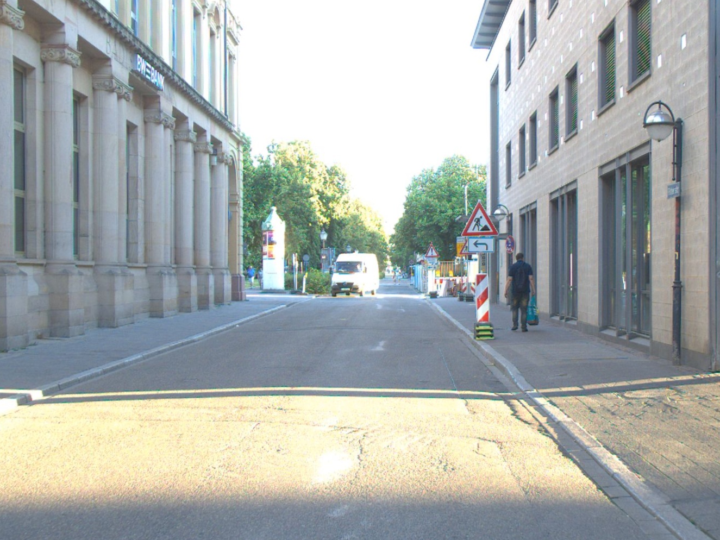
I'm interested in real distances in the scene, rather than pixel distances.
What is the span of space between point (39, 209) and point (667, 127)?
42.5ft

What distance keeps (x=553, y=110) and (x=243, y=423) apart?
17364 millimetres

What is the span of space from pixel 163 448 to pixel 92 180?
1535cm

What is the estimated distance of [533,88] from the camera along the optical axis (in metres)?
27.2

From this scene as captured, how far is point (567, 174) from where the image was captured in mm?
21763

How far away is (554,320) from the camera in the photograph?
23.6m

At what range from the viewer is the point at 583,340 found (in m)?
17.7

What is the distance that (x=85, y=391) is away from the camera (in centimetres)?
1225

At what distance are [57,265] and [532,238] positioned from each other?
1487 cm

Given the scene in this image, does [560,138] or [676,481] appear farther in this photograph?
[560,138]

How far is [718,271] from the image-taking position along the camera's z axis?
11540mm

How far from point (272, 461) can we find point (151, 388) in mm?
5459

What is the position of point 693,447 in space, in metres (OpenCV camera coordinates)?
(2.84, 1.44, 7.31)

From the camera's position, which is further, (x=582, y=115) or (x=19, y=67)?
(x=582, y=115)

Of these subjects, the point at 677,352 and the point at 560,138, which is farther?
the point at 560,138

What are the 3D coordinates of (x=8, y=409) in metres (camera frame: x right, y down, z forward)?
(-4.16, 1.58, 10.72)

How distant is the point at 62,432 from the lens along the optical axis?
9055mm

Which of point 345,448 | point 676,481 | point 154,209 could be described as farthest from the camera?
point 154,209

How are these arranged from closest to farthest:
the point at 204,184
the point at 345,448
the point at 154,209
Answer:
the point at 345,448, the point at 154,209, the point at 204,184

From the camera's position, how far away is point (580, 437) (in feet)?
27.2

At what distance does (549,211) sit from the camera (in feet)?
80.0

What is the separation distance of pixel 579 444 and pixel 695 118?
20.7 ft

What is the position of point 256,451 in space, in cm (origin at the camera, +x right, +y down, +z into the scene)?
(-88, 147, 754)
